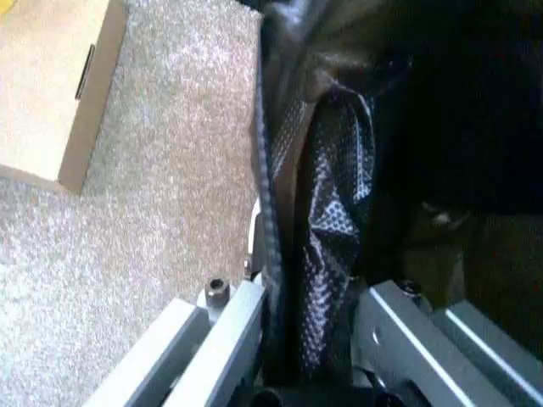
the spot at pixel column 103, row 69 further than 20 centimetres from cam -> yes
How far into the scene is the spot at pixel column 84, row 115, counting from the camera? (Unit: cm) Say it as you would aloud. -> twenty-nine centimetres
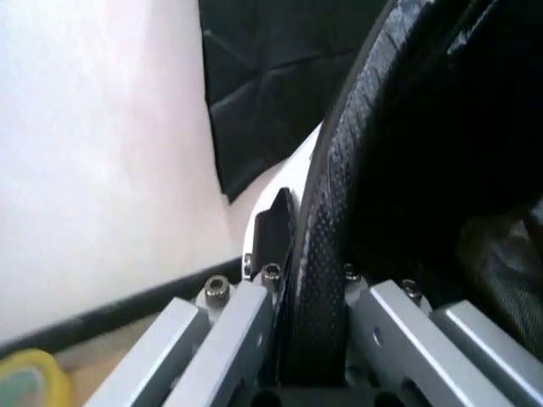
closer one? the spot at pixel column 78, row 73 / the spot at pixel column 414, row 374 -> the spot at pixel column 414, row 374
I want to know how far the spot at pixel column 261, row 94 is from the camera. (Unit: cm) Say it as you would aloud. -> thirty-six centimetres
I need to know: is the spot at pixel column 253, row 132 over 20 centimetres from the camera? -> yes
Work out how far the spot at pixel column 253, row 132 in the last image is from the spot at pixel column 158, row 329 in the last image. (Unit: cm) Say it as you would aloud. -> thirty-two centimetres
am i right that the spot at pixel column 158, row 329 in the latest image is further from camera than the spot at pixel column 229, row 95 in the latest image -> no
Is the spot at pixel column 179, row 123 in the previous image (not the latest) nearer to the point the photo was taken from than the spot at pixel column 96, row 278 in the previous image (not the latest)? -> no
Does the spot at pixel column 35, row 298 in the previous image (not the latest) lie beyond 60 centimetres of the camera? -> no
